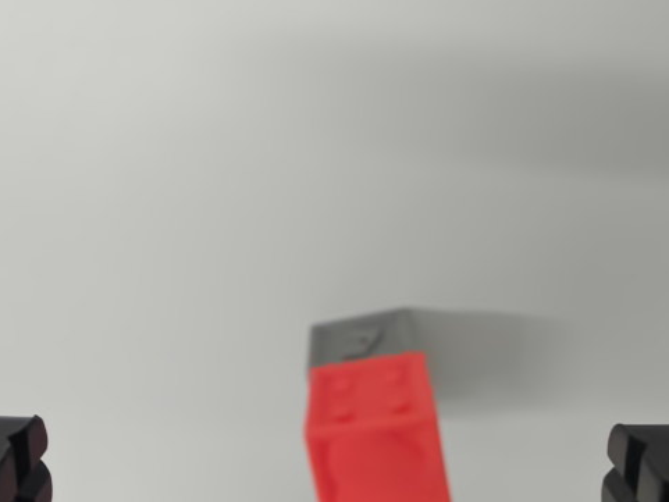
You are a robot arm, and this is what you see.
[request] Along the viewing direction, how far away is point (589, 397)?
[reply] 0.394 m
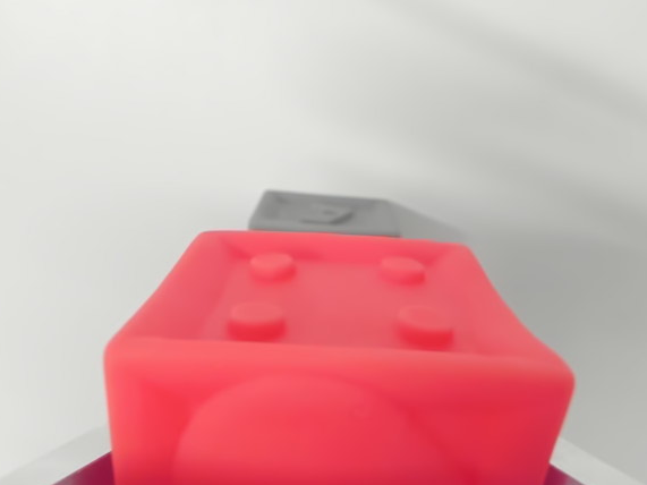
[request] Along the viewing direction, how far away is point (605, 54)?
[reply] 0.231 m
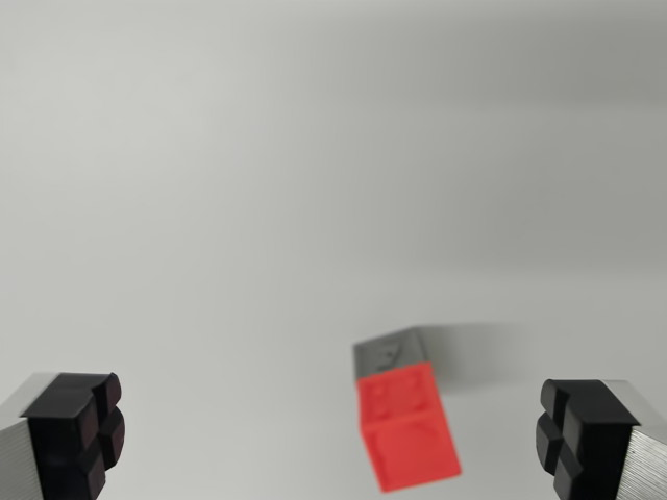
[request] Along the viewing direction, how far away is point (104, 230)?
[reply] 0.398 m
